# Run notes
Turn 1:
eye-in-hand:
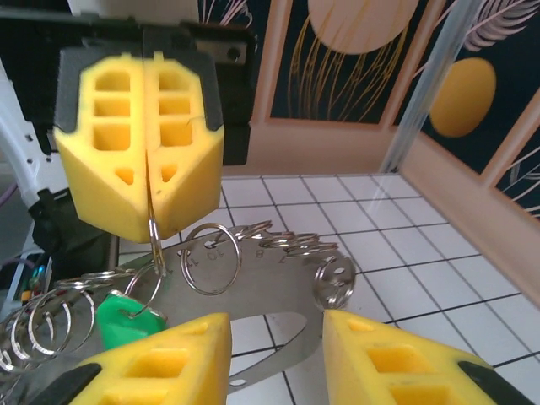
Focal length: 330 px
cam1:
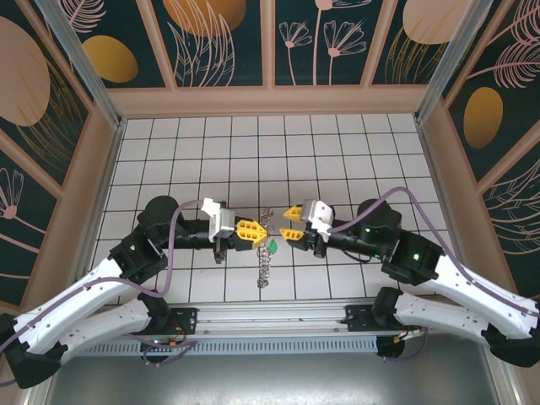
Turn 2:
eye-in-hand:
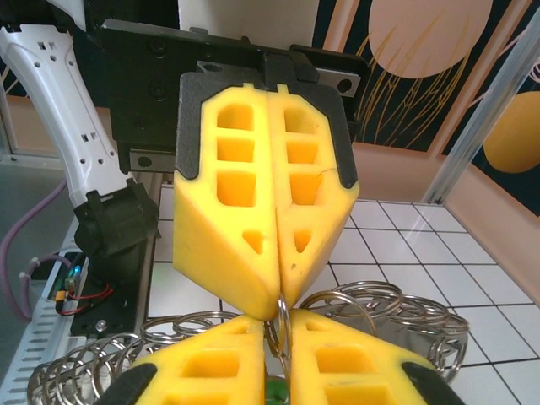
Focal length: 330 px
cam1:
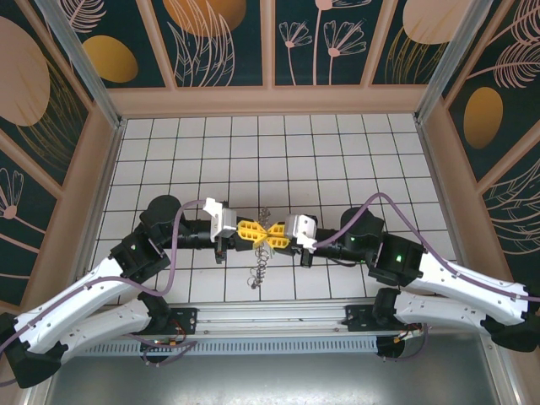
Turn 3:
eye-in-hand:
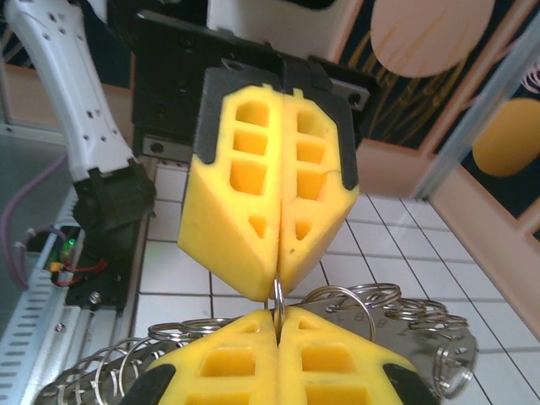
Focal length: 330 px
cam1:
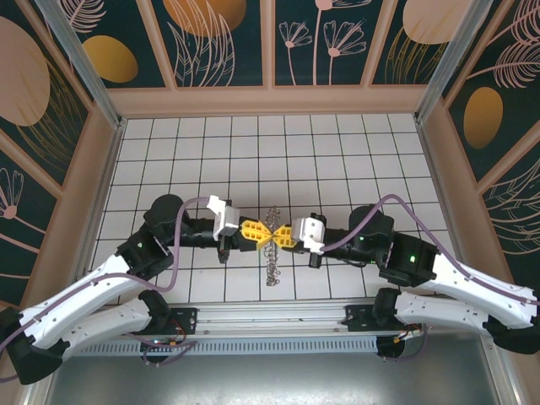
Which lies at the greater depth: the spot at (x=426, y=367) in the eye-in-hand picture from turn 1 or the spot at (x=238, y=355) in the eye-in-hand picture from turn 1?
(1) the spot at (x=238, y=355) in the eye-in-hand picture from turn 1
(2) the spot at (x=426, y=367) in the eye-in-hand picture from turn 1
1
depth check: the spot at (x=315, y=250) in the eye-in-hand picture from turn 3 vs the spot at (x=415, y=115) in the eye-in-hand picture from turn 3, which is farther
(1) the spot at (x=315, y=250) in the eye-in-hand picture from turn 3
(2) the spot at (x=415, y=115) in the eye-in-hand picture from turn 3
2
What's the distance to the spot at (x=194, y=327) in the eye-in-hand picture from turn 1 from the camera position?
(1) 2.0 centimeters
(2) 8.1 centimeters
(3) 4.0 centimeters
2
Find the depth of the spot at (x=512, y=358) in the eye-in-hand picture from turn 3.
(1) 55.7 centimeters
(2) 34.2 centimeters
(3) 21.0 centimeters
1
